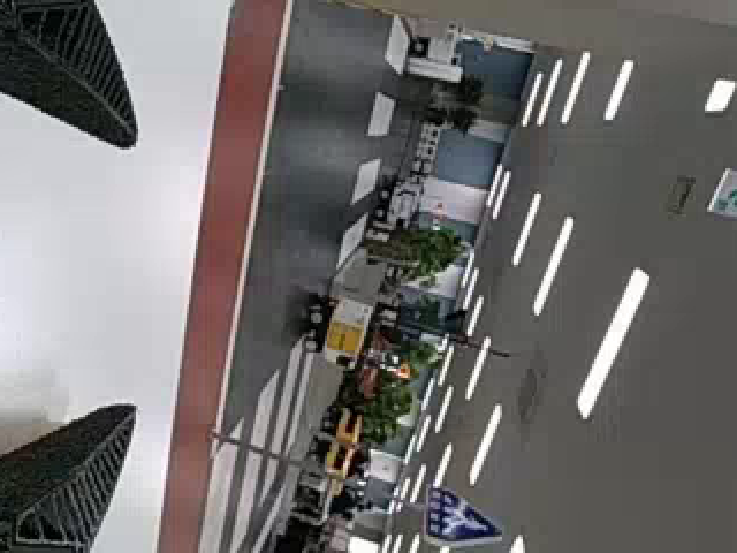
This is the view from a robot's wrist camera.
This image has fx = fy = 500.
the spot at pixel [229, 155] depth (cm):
263
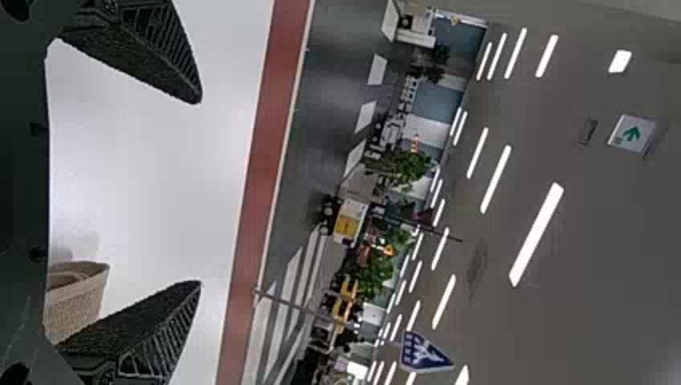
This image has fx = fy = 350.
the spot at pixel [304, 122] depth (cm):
362
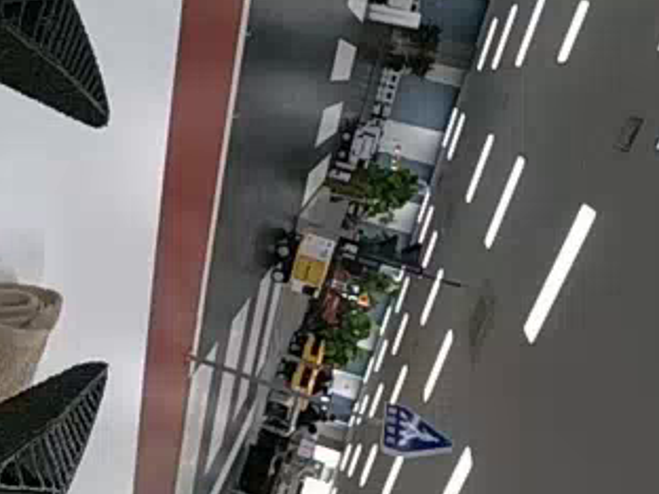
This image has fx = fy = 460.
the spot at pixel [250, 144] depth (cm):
366
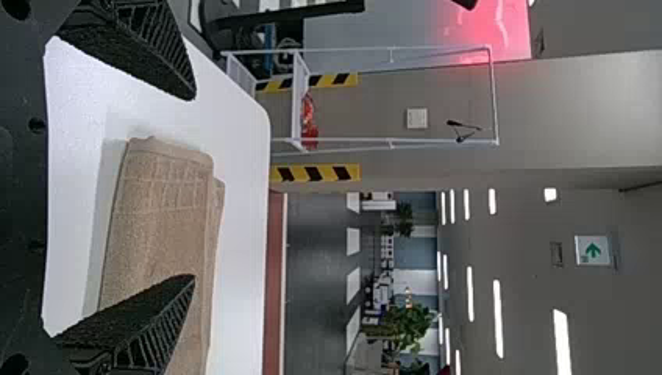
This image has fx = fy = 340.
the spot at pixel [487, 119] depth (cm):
200
